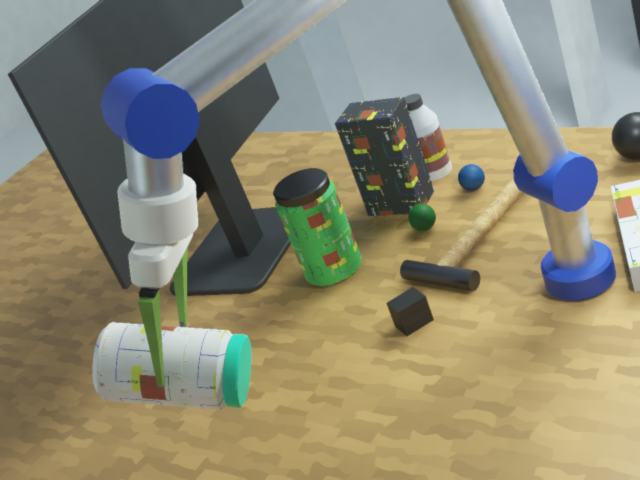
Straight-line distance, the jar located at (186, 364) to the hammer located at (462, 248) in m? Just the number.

0.50

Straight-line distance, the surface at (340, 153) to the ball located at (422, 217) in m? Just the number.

0.36

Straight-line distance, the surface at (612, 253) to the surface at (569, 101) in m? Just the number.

2.12

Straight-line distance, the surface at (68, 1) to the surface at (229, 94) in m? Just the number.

3.97

